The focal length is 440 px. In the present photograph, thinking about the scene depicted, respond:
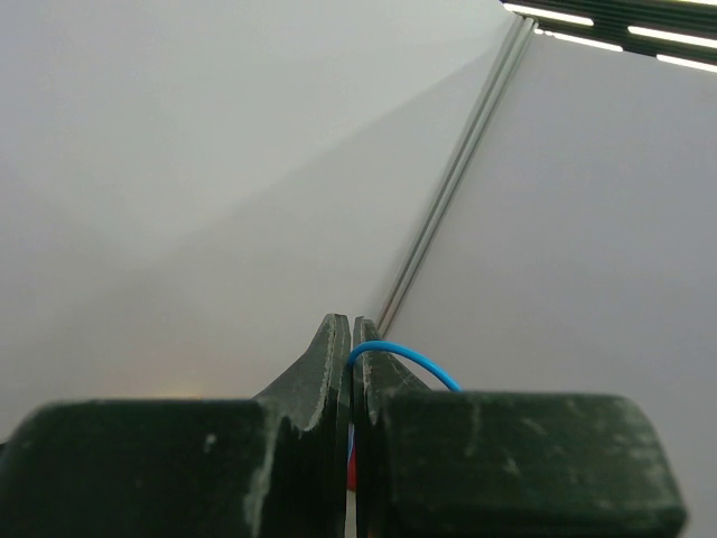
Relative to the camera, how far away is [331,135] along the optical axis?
0.701 metres

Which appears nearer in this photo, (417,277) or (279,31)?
(279,31)

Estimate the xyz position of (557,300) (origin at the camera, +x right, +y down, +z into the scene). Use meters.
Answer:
(0.346, 0.052, 0.767)

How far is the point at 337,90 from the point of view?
2.188 ft

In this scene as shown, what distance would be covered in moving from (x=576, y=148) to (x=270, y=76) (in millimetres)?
519

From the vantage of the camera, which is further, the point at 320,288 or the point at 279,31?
the point at 320,288

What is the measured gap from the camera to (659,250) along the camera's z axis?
0.662m

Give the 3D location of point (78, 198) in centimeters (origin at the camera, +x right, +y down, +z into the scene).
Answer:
(-34.1, -8.8, 52.9)

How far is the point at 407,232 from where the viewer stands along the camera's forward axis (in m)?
0.953

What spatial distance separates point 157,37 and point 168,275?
32.1 cm

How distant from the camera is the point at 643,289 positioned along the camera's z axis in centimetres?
67.6

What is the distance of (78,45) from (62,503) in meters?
0.565

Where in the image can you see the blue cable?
[408, 354]

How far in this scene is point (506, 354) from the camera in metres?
0.835

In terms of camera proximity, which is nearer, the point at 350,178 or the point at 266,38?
the point at 266,38

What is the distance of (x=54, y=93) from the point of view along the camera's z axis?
46.2 centimetres

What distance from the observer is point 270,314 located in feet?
2.731

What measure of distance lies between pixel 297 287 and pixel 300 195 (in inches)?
7.57
